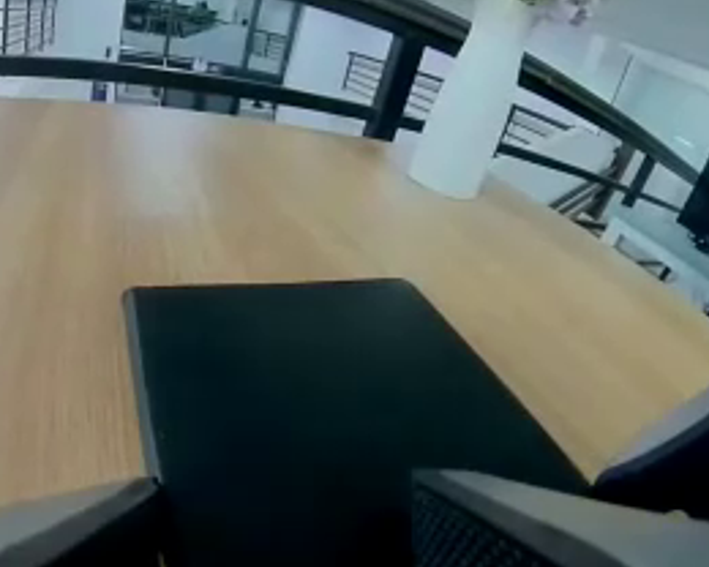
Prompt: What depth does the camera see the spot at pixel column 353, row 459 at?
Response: Approximately 121 mm

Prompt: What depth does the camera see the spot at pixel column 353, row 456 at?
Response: Approximately 122 mm

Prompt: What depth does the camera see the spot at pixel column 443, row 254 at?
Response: Approximately 332 mm

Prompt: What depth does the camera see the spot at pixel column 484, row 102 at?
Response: Approximately 459 mm

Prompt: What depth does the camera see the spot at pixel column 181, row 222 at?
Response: Approximately 243 mm

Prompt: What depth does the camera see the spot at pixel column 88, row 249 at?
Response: Approximately 187 mm

